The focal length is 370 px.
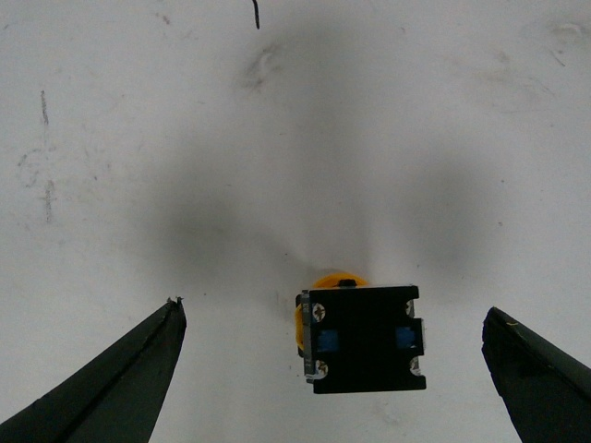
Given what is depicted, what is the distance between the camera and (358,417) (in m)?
0.175

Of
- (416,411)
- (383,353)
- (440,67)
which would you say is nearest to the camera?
(383,353)

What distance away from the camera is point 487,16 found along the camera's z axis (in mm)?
203

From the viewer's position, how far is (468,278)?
183 millimetres

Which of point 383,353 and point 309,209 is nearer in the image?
point 383,353

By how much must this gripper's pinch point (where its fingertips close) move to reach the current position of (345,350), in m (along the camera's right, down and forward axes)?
(0.005, 0.014, 0.004)

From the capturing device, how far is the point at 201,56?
20.1cm

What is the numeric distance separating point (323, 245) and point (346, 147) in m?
0.053

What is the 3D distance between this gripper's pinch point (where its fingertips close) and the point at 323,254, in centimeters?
8.4

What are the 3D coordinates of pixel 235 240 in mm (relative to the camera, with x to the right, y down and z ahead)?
(-30, 7, 187)

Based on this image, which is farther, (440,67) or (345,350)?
(440,67)

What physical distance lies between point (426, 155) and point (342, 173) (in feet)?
0.148

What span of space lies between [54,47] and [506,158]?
0.253m

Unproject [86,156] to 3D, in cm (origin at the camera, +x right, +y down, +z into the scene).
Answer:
(-11.1, -3.7, 19.4)

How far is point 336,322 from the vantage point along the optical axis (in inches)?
4.20

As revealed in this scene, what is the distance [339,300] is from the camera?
0.108 meters

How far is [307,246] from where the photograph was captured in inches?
7.31

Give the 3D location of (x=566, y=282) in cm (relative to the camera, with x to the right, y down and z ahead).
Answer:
(13.5, 2.8, 18.3)

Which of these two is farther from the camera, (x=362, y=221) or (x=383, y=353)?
(x=362, y=221)

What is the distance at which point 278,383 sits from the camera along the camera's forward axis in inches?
6.97

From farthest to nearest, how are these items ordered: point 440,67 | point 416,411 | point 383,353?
point 440,67 > point 416,411 > point 383,353

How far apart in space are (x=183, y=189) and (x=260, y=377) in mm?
102

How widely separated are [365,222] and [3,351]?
0.191 m

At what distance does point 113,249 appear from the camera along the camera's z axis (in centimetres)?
18.7

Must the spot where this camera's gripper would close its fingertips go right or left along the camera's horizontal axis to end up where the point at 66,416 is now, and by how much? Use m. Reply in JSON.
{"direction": "left", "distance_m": 0.047}

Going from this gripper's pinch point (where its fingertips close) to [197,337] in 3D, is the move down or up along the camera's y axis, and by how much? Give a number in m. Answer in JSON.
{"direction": "down", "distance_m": 0.033}

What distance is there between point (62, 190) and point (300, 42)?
15.0cm
